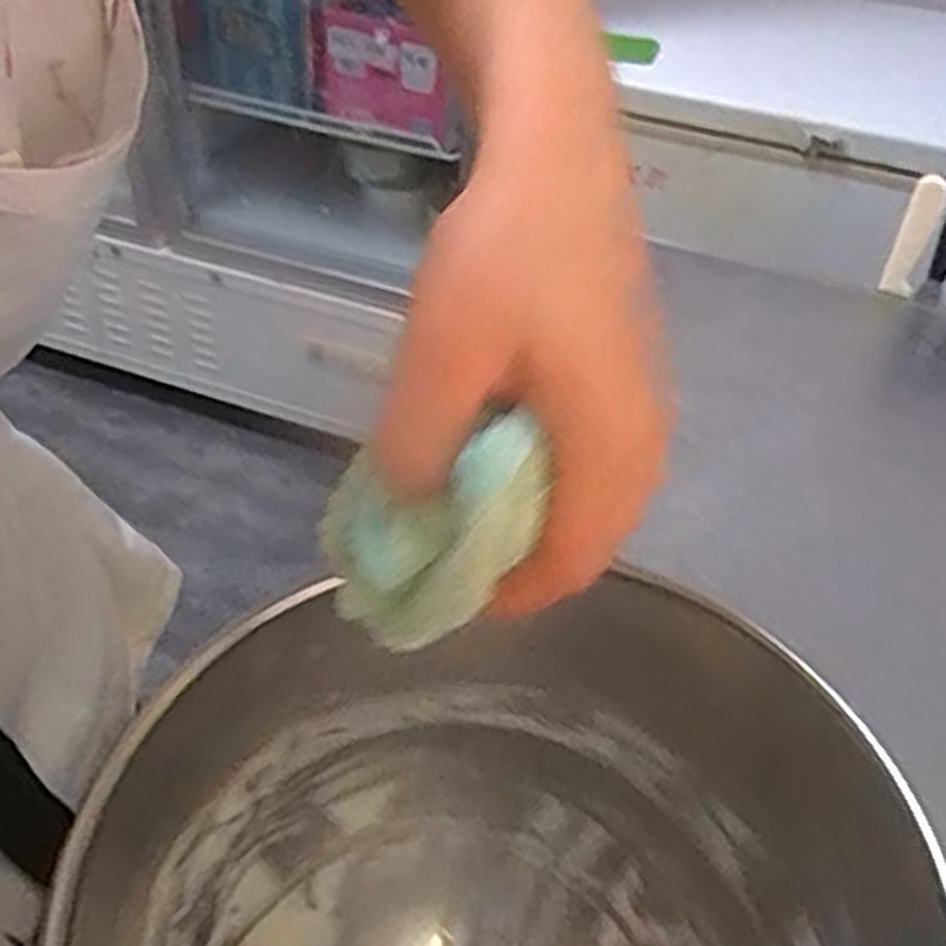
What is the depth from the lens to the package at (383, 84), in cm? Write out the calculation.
Opposite edges: (323, 6), (445, 147)
Real size parallel to the image plane ≈ 27.2 cm
Size in the image = sqrt((445 - 323)^2 + (147 - 6)^2) = 186 px
Focal length ≈ 960 px
Depth = focal length * real size / size in the image = 960 * 27.2 / 186 = 140.4 cm
